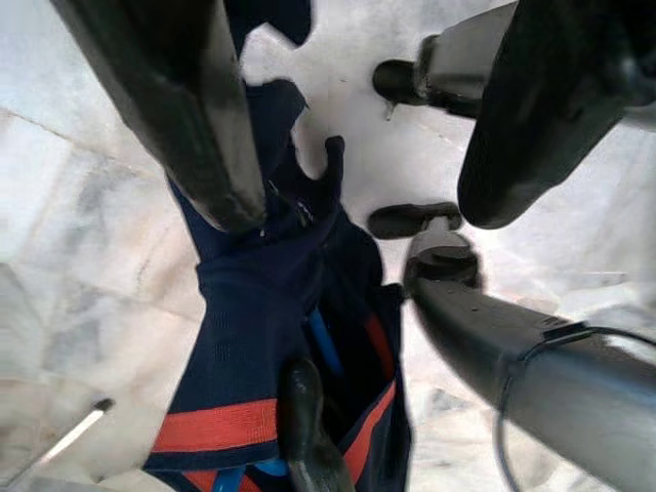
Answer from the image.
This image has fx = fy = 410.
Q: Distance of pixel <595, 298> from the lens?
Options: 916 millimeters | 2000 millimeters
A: 916 millimeters
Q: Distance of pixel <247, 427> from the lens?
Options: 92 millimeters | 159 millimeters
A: 159 millimeters
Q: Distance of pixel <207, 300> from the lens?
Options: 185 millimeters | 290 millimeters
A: 185 millimeters
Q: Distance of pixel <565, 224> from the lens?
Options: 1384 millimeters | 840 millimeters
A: 840 millimeters
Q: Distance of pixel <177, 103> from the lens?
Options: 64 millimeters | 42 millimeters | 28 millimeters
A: 64 millimeters
